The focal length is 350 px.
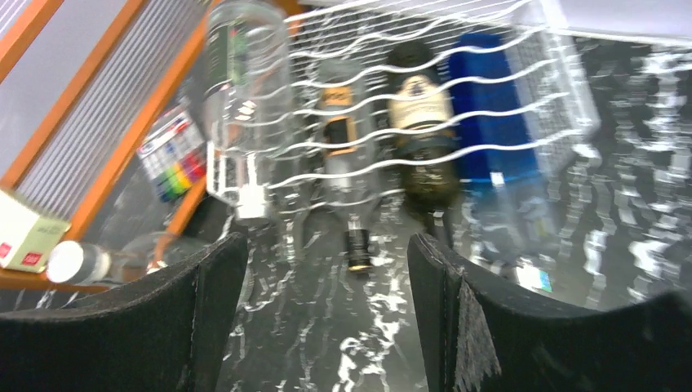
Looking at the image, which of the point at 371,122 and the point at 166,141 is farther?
the point at 166,141

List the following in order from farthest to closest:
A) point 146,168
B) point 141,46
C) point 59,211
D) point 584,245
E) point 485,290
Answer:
point 146,168 → point 141,46 → point 584,245 → point 59,211 → point 485,290

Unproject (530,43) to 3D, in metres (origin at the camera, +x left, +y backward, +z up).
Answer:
(-0.228, -0.434, 0.193)

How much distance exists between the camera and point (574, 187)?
0.43 meters

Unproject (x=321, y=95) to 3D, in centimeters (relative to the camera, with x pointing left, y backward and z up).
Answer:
(3.2, -45.4, 13.3)

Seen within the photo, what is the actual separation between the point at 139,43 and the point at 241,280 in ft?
1.45

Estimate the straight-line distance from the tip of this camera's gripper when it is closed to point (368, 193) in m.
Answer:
0.28

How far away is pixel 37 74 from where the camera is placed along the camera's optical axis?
16.30 inches

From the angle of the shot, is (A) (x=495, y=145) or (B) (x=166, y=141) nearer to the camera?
(A) (x=495, y=145)

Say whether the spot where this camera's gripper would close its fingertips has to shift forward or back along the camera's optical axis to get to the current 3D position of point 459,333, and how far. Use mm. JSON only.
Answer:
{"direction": "back", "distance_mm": 62}

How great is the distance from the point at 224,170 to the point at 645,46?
0.57 metres

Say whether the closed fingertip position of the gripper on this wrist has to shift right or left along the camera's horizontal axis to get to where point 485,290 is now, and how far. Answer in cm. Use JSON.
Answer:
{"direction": "right", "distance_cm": 4.1}

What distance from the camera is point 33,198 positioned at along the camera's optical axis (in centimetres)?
39.8

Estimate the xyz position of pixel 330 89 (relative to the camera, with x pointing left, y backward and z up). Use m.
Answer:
(0.020, -0.454, 0.141)

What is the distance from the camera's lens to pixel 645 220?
408 mm

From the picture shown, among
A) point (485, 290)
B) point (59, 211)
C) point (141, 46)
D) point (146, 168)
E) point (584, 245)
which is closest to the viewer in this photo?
point (485, 290)

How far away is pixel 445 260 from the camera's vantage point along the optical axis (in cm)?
10.9

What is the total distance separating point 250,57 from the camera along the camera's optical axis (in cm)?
34.4

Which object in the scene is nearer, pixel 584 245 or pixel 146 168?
pixel 584 245

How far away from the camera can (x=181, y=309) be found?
90 mm

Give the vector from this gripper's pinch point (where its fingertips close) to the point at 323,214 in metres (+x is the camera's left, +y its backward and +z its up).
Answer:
(0.024, -0.340, -0.003)

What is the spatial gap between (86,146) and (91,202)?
3.20 inches

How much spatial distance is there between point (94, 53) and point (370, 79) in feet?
1.19

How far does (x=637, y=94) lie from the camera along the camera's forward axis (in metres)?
0.45

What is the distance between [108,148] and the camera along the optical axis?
39.7cm

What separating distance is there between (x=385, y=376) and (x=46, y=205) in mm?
426

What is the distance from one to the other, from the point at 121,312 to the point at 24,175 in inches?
19.18
